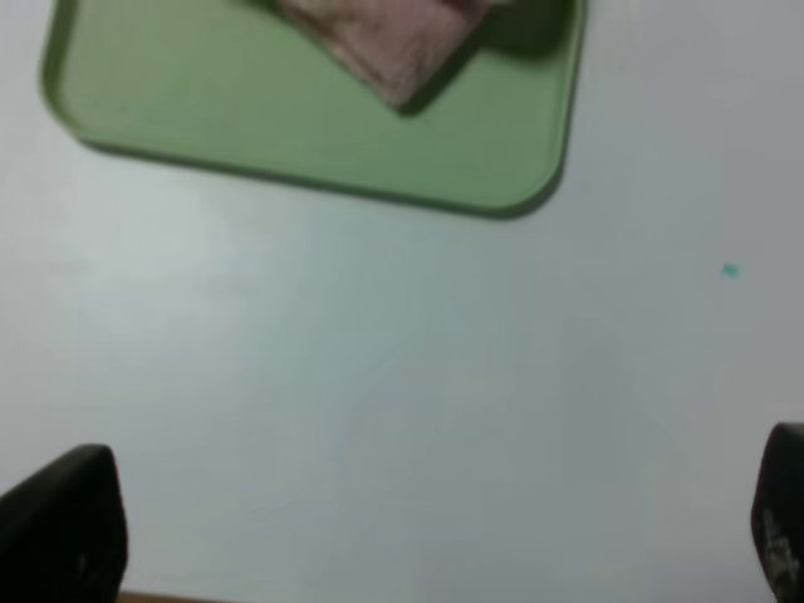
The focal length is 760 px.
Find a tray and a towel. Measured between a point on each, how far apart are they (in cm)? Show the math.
Tray: at (228, 113), depth ≈ 39.5 cm
Towel: at (391, 43), depth ≈ 36.7 cm
Difference in the image plane ≈ 8.9 cm
Depth difference = 39.5 - 36.7 = 2.8 cm
Straight-line distance = √(difference in the image plane² + depth difference²) = √(8.9² + 2.8²) = 9.3 cm
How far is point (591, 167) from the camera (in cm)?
39.5
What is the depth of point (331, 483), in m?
0.37
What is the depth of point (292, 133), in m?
0.39
